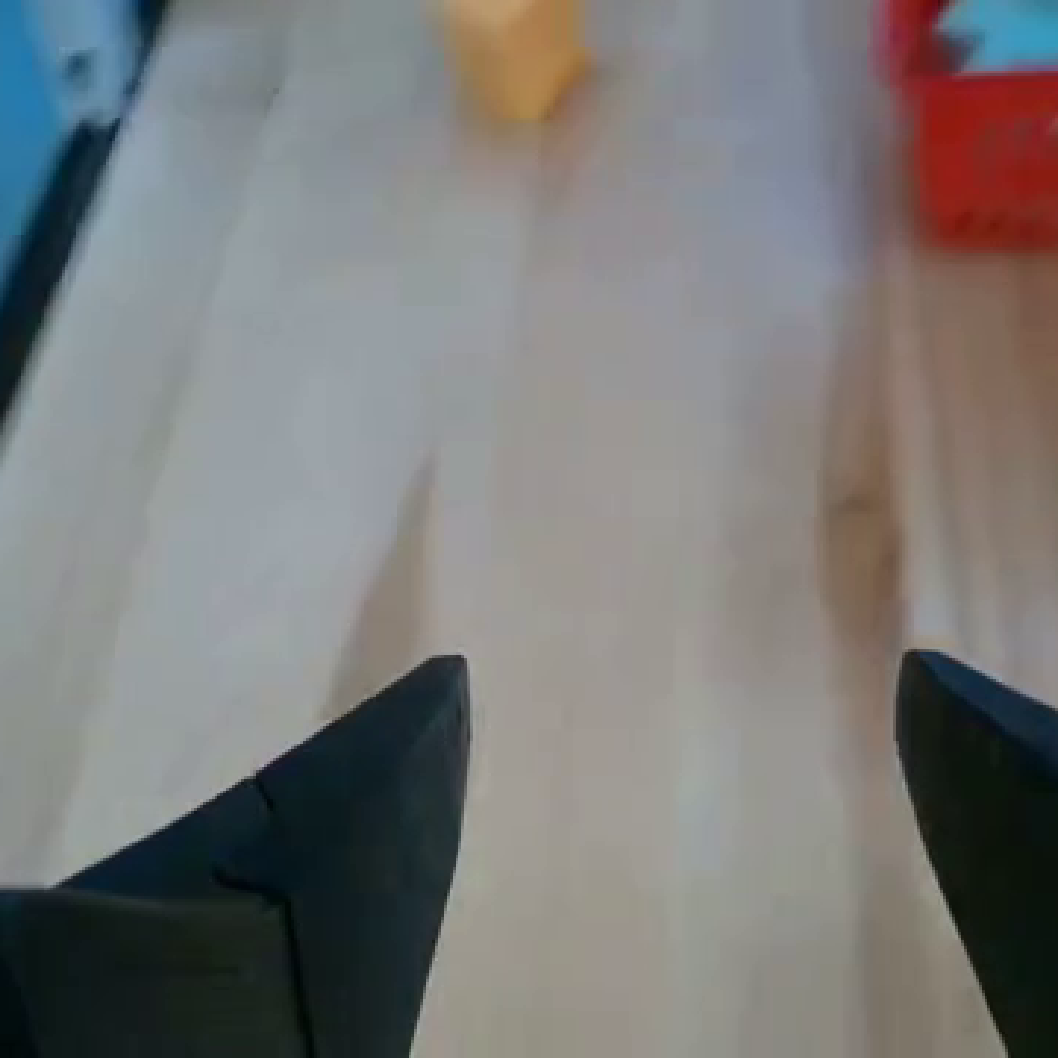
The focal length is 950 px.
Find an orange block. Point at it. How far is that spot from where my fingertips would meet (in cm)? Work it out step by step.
Where the fingertips would meet: at (695, 693), depth ≈ 10.9 cm
Orange block: at (515, 48), depth ≈ 24.8 cm
Ahead = object depth - fingertip depth = 24.8 - 10.9 = 13.9 cm
Right of the fingertips ≈ -3.4 cm
Down from the fingertips ≈ -14.5 cm
Distance = sqrt(ahead^2 + right^2 + down^2) = sqrt(13.9^2 + (-3.4)^2 + (-14.5)^2) = 20.4 cm
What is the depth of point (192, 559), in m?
0.225
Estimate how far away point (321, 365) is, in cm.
24.4
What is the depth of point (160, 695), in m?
0.211
